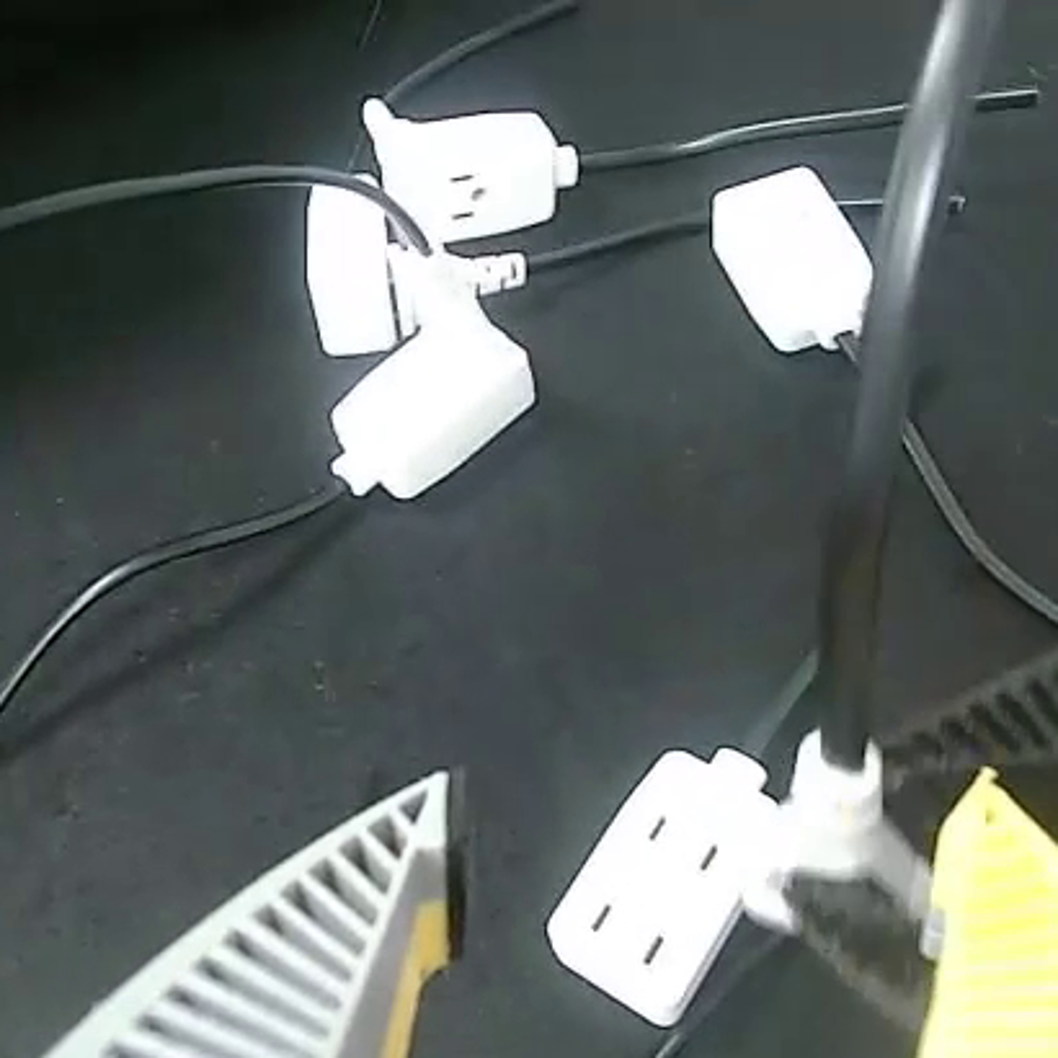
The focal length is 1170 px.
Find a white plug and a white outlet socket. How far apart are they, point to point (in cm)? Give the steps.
White plug: pixel (458, 385), depth ≈ 28.9 cm
White outlet socket: pixel (646, 914), depth ≈ 23.2 cm
Gap across the image ≈ 12.2 cm
Depth gap = 28.9 - 23.2 = 5.7 cm
Total distance = √(gap across the image² + depth gap²) = √(12.2² + 5.7²) = 13.5 cm
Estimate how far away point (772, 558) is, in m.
0.277
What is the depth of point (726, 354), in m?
0.304
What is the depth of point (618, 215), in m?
0.328
